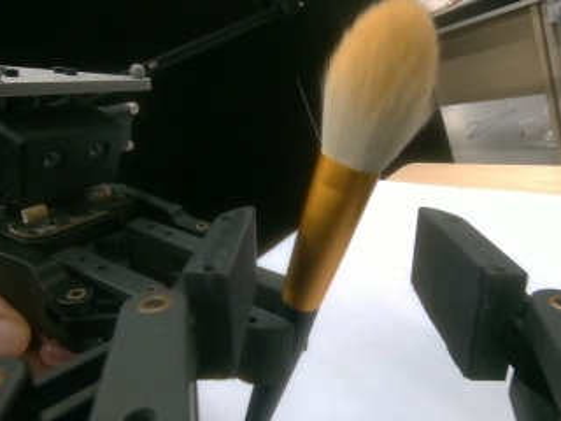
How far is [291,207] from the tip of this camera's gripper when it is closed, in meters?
1.317

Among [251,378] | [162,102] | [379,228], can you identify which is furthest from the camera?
[162,102]

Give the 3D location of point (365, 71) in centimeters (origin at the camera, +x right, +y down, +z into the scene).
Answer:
(1.8, -3.0, 8.1)

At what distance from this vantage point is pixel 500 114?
7.211 ft

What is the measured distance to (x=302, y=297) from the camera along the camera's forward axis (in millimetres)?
110

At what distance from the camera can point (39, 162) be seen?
14.6 centimetres

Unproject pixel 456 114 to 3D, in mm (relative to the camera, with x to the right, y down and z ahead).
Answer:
(1218, -660, 2559)

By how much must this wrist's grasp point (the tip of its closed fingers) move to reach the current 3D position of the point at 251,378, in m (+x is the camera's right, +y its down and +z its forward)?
(-0.024, 0.044, 0.004)

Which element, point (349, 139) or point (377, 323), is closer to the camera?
point (349, 139)

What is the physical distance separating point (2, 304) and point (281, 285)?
0.331ft

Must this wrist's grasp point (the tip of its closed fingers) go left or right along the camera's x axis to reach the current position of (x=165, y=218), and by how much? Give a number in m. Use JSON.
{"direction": "left", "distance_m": 0.067}

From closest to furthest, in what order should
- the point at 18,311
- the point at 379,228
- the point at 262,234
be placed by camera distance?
1. the point at 18,311
2. the point at 379,228
3. the point at 262,234

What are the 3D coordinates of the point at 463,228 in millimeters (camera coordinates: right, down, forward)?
(40, 4, 82)

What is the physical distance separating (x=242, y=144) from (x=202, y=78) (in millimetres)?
246

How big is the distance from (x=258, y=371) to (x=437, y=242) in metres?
0.065

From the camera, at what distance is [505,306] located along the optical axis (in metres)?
0.066

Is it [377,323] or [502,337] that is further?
[377,323]

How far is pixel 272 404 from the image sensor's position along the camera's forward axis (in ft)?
0.393

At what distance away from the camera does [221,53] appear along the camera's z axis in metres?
1.244

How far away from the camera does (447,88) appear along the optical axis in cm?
169.5

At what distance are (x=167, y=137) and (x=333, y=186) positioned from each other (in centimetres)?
118.7

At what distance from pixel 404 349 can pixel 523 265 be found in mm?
132

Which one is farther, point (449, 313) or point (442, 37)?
point (442, 37)

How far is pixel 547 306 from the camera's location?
0.060 meters

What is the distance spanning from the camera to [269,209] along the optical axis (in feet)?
4.546

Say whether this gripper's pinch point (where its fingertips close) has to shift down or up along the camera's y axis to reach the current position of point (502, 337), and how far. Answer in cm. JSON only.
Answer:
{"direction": "down", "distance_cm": 1.7}

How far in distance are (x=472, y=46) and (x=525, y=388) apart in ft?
5.773
